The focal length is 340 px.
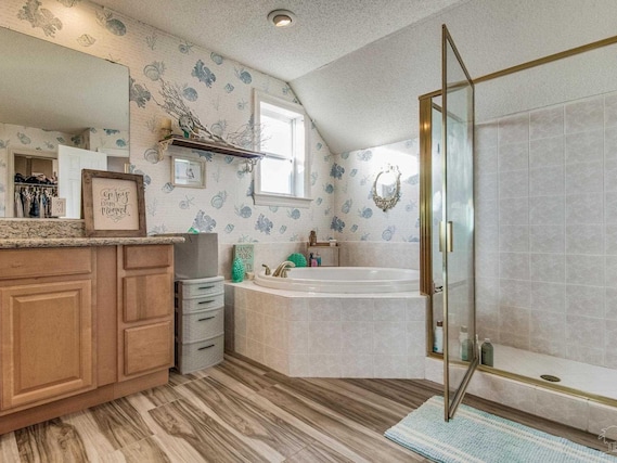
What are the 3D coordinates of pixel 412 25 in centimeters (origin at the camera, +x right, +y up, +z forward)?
(77, 152, 249)

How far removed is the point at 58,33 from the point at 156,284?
1.73 meters

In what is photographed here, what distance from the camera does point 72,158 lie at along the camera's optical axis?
2.18 meters

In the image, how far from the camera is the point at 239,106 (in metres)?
3.14

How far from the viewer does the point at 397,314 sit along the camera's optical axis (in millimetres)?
2199

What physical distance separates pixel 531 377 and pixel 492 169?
58.8 inches

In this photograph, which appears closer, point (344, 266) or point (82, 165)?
point (82, 165)

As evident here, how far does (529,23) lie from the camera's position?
206cm

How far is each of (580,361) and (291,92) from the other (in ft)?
10.9

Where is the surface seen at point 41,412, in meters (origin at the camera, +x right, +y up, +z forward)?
(-1.34, -0.91, 1.73)

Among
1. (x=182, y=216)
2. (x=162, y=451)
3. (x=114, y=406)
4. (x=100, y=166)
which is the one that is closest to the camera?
(x=162, y=451)

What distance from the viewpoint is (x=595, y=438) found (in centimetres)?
156

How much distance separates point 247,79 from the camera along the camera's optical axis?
319 centimetres

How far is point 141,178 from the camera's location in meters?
2.41

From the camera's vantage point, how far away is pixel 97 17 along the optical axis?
7.65 ft

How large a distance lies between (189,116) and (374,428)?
255cm

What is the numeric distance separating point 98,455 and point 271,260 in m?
2.11

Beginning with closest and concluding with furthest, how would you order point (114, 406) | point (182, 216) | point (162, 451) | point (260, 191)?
point (162, 451)
point (114, 406)
point (182, 216)
point (260, 191)

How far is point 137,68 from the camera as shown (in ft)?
8.28

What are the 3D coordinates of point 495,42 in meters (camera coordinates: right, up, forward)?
(1.24, 1.26, 2.25)

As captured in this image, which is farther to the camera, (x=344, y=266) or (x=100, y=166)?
(x=344, y=266)

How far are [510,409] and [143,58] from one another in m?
3.32

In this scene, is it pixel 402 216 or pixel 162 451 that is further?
pixel 402 216
